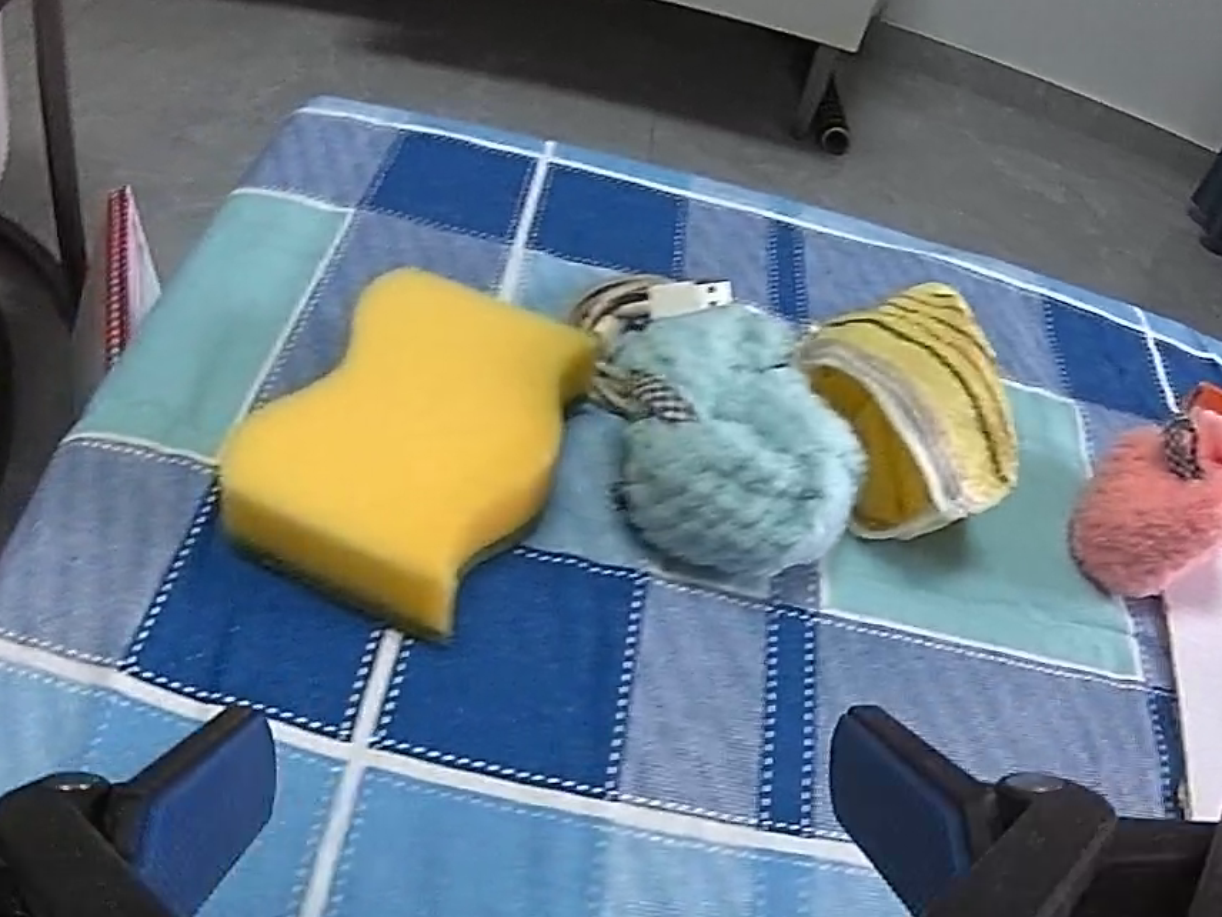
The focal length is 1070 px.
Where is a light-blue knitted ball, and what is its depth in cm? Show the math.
Pixel: (733, 464)
Edge pixels: (643, 321), (794, 567)
Span in the image = √((794 − 643)² + (567 − 321)²) = 289 px
True span ≈ 7.4 cm
Depth = focal length × true span ÷ span in the image = 1070 × 7.4 ÷ 289 = 27.4 cm
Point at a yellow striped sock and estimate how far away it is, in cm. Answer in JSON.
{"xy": [925, 422], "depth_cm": 26.1}
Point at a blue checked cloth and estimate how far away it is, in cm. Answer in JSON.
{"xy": [561, 793], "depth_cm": 23.1}
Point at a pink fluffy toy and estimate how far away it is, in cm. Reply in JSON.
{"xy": [1175, 507], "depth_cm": 27.6}
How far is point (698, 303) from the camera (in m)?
0.33
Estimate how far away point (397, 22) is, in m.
1.25
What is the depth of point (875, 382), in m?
0.27
